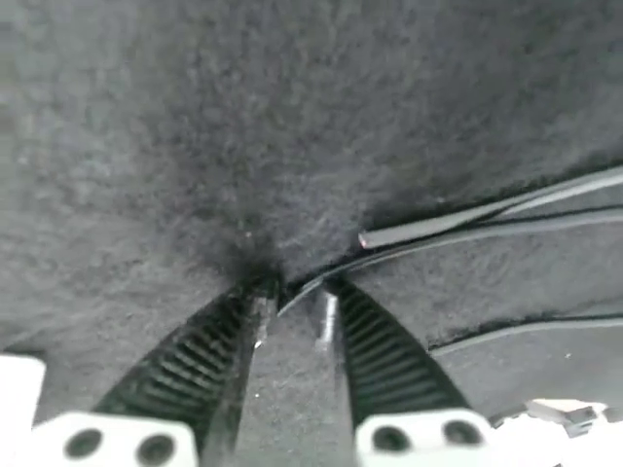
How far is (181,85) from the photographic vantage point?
0.225 ft

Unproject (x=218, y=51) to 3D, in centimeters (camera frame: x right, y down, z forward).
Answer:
(-1.3, -2.6, 6.6)

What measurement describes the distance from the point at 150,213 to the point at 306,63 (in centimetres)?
4.2

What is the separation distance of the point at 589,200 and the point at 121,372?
5.23 inches

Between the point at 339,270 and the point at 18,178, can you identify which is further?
the point at 339,270

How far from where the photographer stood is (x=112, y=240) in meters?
0.090

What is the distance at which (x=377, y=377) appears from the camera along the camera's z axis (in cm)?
9.0

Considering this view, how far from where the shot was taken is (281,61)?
0.225ft

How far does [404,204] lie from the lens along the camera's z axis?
97 millimetres

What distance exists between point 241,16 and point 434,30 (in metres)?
0.030

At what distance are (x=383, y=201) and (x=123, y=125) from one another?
53 millimetres

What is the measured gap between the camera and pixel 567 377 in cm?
20.0

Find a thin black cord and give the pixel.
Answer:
(428,244)

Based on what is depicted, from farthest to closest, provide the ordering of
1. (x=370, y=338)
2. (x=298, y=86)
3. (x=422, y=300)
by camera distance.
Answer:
(x=422, y=300)
(x=370, y=338)
(x=298, y=86)

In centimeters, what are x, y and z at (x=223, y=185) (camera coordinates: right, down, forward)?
(-1.6, -0.8, 8.5)

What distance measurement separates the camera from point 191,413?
82mm

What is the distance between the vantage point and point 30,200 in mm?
80

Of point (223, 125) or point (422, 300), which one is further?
point (422, 300)
